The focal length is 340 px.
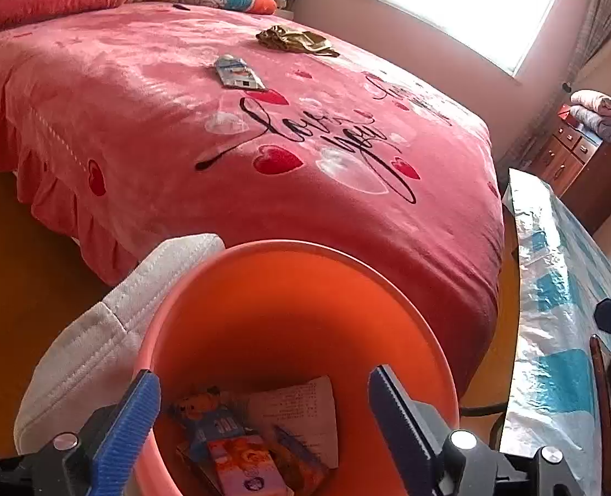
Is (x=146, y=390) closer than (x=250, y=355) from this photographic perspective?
Yes

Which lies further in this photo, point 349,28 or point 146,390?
point 349,28

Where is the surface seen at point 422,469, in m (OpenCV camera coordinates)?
(0.031, 0.053, 0.067)

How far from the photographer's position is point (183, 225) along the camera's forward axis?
1.251ft

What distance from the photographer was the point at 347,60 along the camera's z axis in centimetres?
113.3

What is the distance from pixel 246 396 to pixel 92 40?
89.4 centimetres

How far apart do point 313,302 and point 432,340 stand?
104mm

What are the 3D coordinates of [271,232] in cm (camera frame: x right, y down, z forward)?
(-3.6, -1.6, 35.4)

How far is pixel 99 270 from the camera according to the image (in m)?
0.55

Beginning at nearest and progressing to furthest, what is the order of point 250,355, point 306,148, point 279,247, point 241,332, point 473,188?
point 279,247 < point 241,332 < point 250,355 < point 306,148 < point 473,188

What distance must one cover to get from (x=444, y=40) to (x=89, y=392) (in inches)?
118.73

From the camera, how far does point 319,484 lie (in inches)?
10.53

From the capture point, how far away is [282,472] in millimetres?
265

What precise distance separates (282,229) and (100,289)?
58.2 cm

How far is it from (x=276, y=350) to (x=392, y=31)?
2.92 m

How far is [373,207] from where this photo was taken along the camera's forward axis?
0.36 m

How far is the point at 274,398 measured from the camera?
0.33 m

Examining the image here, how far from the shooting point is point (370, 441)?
0.27 m

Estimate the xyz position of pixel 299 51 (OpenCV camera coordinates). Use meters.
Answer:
(-0.001, -0.623, 0.938)

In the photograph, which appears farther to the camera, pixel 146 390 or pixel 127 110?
pixel 127 110

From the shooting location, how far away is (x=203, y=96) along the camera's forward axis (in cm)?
47.0

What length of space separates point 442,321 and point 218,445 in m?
0.25

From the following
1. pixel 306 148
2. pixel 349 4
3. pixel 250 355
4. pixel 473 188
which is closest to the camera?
pixel 250 355
